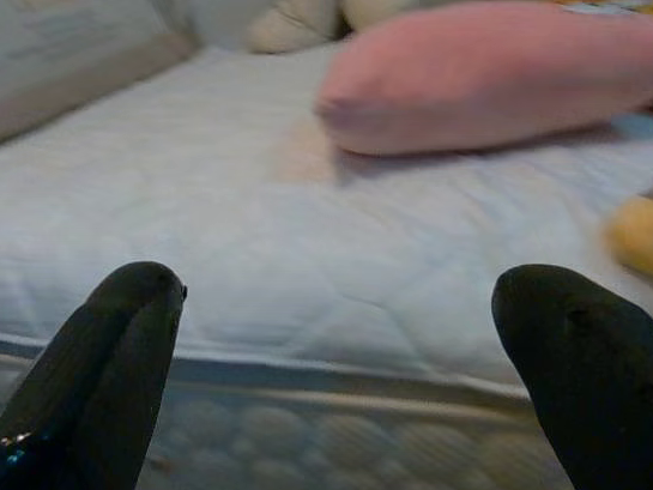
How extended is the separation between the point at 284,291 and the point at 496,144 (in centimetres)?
29.5

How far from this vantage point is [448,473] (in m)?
0.41

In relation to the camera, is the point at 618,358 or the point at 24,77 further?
the point at 24,77

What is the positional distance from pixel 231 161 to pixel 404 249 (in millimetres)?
300

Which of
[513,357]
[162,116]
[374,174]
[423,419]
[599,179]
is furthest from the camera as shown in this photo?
[162,116]

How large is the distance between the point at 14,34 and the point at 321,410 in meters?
0.93

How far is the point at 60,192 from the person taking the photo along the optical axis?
23.89 inches

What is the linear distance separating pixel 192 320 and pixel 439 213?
0.24m

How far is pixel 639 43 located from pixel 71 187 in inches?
25.75

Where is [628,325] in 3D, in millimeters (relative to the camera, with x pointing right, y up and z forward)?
(44, -12, 73)

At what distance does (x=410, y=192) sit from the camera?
1.615 ft

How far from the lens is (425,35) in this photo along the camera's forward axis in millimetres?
514

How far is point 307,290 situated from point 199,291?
98 millimetres

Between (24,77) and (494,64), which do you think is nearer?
(494,64)

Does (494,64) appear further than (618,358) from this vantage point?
Yes

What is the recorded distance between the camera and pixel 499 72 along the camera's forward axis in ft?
1.59

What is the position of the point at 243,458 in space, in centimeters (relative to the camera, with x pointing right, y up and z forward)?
(-7.7, -20.0, 45.8)

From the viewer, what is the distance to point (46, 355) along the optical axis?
0.07 m

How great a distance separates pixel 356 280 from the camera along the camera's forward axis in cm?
40.9

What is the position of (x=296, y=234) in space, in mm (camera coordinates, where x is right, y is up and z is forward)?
(-28, 10, 462)

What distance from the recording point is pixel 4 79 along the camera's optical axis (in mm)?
869

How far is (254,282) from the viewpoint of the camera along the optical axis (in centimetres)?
42.5

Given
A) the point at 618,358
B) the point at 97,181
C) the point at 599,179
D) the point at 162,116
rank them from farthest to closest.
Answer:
the point at 162,116 → the point at 97,181 → the point at 599,179 → the point at 618,358
